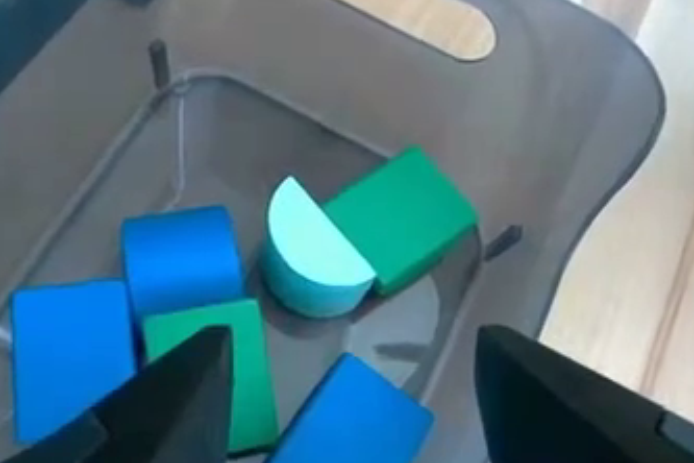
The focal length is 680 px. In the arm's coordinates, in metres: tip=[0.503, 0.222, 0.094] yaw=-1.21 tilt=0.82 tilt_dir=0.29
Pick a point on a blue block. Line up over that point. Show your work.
Blue block: pixel (351, 443)
Going straight down, the gripper lands at: (315, 423)
Offset right in the image ≈ 0.009 m
Offset up in the image ≈ -0.004 m
Image right, in the arm's axes = (cos(yaw), sin(yaw)) = (cos(-1.21), sin(-1.21)) = (0.353, -0.936)
Image up, in the arm's axes = (-sin(yaw), cos(yaw)) = (0.936, 0.353)
Move = offset right × image right + offset up × image up = 0.009 × (0.353, -0.936) + (-0.004) × (0.936, 0.353) = (-0.001, -0.010) m
New position = tip + move = (0.503, 0.222) + (-0.001, -0.010) = (0.502, 0.212) m
Length of the move = √((-0.001)² + (-0.010)²) = 0.010 m
Lined up before the move (within 0.02 m)? 0.010 < 0.02, so yes
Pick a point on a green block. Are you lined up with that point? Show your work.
Green block: pixel (401, 213)
Going straight down, the gripper lands at: (315, 423)
Offset right in the image ≈ 0.025 m
Offset up in the image ≈ 0.059 m
Image right, in the arm's axes = (cos(yaw), sin(yaw)) = (cos(-1.21), sin(-1.21)) = (0.353, -0.936)
Image up, in the arm's axes = (-sin(yaw), cos(yaw)) = (0.936, 0.353)
Move = offset right × image right + offset up × image up = 0.025 × (0.353, -0.936) + 0.059 × (0.936, 0.353) = (0.064, -0.003) m
New position = tip + move = (0.503, 0.222) + (0.064, -0.003) = (0.567, 0.219) m
Length of the move = √(0.064² + (-0.003)²) = 0.064 m
Lined up (within 0.02 m)? 0.064 ≥ 0.02, so no
